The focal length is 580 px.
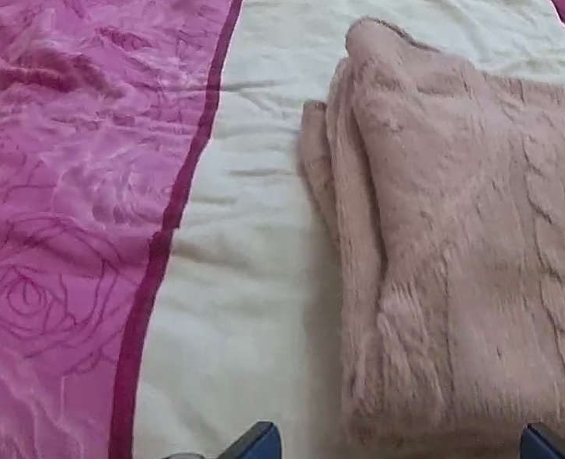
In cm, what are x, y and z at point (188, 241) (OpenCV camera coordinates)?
(-4.0, 0.4, 24.6)

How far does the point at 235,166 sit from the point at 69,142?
100 millimetres

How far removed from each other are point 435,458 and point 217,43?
0.326m

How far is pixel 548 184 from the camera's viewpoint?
21.6 centimetres

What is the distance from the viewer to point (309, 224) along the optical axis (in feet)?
0.821

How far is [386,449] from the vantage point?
17.4 centimetres

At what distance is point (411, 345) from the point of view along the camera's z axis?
153 mm

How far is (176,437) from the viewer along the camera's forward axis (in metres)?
0.187

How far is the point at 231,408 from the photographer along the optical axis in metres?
0.195

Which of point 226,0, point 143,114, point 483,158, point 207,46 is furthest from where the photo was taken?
point 226,0

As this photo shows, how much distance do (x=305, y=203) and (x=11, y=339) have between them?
14.0 centimetres

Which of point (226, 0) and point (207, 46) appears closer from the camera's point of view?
point (207, 46)

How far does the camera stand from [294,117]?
331 millimetres

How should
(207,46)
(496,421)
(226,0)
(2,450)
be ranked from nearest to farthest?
(496,421), (2,450), (207,46), (226,0)

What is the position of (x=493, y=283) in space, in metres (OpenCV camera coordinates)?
(0.070, 0.017, 0.184)

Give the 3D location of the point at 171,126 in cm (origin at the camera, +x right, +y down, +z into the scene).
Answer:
(-6.5, -5.9, 32.5)

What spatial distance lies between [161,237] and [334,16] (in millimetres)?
271

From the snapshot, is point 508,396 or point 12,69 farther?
point 12,69

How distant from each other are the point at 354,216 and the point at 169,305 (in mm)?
81

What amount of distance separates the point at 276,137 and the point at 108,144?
0.093m

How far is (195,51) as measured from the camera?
0.398m

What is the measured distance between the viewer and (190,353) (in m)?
0.209

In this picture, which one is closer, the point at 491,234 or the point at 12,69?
the point at 491,234
